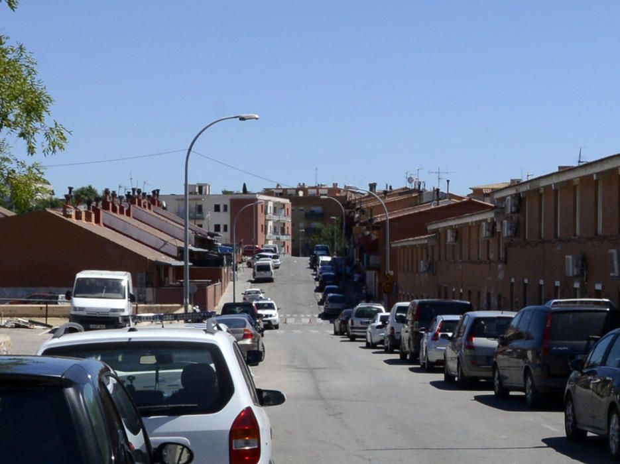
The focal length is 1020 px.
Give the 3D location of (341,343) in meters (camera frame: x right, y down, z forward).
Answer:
(1.37, 4.92, 44.81)

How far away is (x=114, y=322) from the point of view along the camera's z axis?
38.0m

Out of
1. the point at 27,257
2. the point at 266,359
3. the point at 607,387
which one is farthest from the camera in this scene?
the point at 27,257

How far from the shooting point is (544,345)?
1675 cm

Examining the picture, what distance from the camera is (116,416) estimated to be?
454 cm

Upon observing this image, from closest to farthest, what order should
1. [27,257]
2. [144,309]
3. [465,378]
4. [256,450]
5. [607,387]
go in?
[256,450] → [607,387] → [465,378] → [144,309] → [27,257]

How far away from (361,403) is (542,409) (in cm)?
322

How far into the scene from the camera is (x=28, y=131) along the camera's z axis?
13172mm

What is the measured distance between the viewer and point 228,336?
24.5 ft

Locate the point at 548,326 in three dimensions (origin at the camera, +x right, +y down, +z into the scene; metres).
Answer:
(3.94, 1.56, 16.80)

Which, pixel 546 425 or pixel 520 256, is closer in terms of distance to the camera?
pixel 546 425

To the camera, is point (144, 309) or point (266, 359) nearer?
point (266, 359)

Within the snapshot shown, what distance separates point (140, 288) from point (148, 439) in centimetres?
6363

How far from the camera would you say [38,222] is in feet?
223

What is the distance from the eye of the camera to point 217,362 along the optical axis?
22.3ft

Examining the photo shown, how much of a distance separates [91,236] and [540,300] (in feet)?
129

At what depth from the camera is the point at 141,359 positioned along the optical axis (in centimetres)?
701

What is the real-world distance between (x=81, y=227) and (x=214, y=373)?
206ft

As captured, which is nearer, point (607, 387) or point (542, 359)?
point (607, 387)

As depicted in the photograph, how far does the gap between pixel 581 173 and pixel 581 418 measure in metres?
19.0

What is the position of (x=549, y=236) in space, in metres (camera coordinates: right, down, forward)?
(8.34, 0.15, 35.44)

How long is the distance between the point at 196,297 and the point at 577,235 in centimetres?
3642

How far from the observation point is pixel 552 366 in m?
16.7
